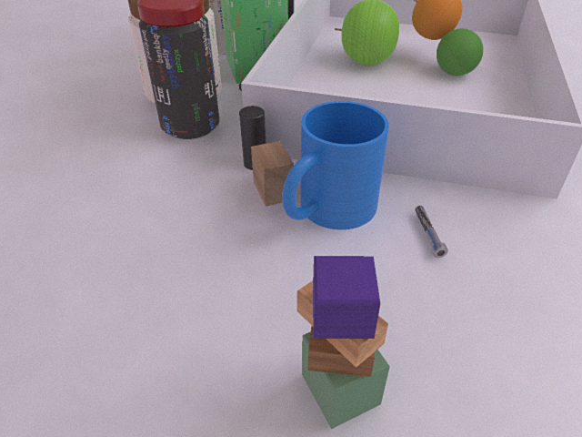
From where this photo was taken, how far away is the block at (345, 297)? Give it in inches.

8.6 inches.

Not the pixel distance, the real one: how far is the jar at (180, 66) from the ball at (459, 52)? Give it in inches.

13.2 inches.

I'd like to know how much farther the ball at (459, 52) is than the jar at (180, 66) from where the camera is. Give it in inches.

4.9 inches.

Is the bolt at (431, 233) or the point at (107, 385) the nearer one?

The point at (107, 385).

